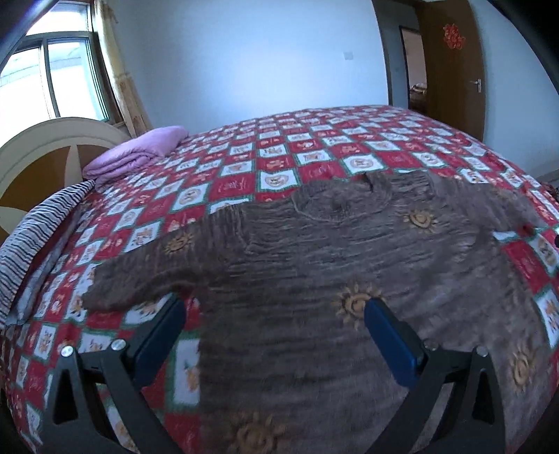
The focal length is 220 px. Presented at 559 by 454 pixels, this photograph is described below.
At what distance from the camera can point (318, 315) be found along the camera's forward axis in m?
0.191

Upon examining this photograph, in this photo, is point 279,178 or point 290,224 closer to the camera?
point 290,224

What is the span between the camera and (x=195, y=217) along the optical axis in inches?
14.86

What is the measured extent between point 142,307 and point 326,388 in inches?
9.38

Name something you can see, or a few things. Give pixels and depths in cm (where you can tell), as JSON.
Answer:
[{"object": "folded purple blanket", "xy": [136, 154], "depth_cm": 77.5}, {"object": "headboard", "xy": [38, 157]}, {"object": "striped cloth", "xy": [38, 231]}, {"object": "brown door", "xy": [451, 70]}, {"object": "small brown sweater", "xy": [349, 251], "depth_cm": 24.1}]

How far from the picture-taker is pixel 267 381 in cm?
15.0

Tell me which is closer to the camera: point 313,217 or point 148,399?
point 148,399

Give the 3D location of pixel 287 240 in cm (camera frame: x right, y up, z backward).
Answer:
(1.8, -0.4, -27.3)

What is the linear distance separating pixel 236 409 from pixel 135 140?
1187 mm

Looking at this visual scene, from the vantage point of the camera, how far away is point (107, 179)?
800 mm

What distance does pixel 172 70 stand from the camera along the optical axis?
4.439 ft

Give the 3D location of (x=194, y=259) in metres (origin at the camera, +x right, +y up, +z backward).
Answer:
(-0.107, -0.030, -0.279)

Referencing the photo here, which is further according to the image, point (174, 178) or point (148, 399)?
point (174, 178)

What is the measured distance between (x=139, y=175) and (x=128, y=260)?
1.949 feet

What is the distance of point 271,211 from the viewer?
1.090 feet

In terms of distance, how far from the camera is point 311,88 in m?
1.654

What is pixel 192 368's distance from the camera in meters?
0.167

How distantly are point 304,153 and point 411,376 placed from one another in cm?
55.0
